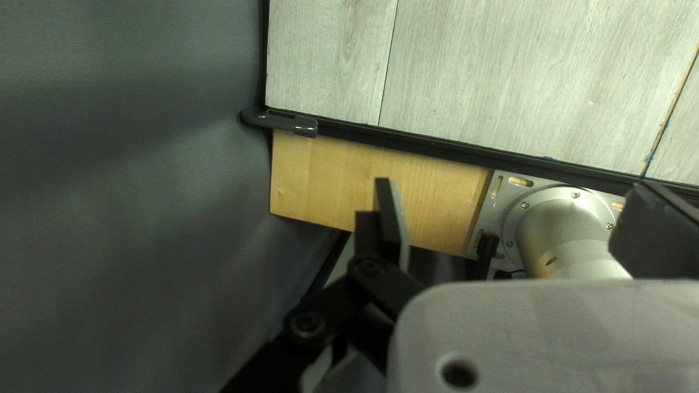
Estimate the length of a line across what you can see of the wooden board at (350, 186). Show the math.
True size ≈ 29.0 cm
Edge pixels: (271, 170), (477, 213)
Apparent size = sqrt((477 - 271)^2 + (213 - 170)^2) = 210 px
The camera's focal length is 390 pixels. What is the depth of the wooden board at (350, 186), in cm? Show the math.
Distance = focal length * true size / apparent size = 390 * 29.0 / 210 = 53.9 cm
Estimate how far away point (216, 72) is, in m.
0.44
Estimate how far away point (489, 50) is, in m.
0.44
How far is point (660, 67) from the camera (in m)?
0.41
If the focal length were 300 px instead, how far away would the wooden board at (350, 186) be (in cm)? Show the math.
Distance = focal length * true size / apparent size = 300 * 29.0 / 210 = 41.4 cm
